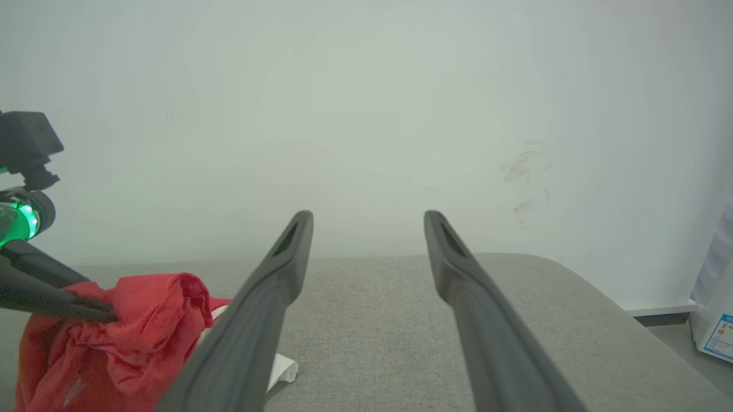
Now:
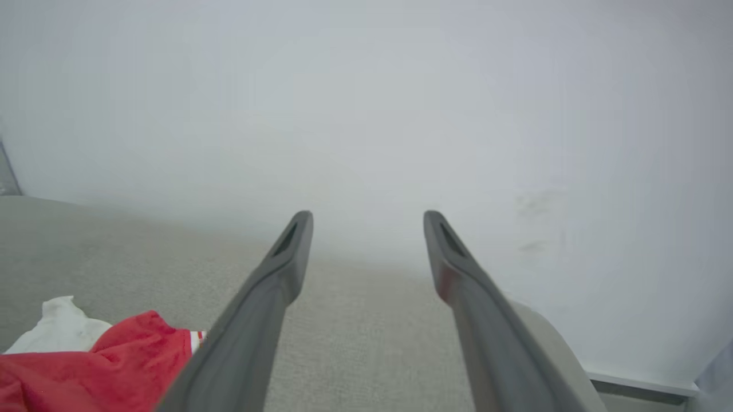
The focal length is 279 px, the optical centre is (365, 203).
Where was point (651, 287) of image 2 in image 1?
[630, 220]
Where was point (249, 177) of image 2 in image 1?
[249, 201]
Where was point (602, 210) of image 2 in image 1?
[572, 161]
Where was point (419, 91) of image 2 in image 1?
[395, 88]
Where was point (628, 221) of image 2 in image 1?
[596, 166]
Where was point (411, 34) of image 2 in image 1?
[378, 40]
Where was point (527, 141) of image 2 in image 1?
[496, 114]
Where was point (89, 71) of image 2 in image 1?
[65, 129]
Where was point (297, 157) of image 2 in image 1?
[293, 171]
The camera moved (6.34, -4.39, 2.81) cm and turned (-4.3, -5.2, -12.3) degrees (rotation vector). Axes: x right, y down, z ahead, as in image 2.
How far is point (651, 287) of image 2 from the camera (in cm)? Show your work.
In image 1: (630, 220)
Lens distortion: too large to triangulate
Depth by eye ≈ 55.7 cm
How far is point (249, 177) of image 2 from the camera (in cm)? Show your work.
In image 1: (249, 201)
Lens distortion: small
Without the rotation = (249, 201) rotated by (4.3, 5.2, 12.3) degrees = (282, 159)
Parallax in x = 282 - 249 = 33 px
Pixels from centre = 282 - 365 = -83 px
Depth = (focal length × move right - pixels from centre × move ahead) / parallax = (279 × 6.34 - (-83) × 2.81) / 33 = (1768.86 - (-233.23)) / 33 = 2002.09 / 33 = 60.7 cm
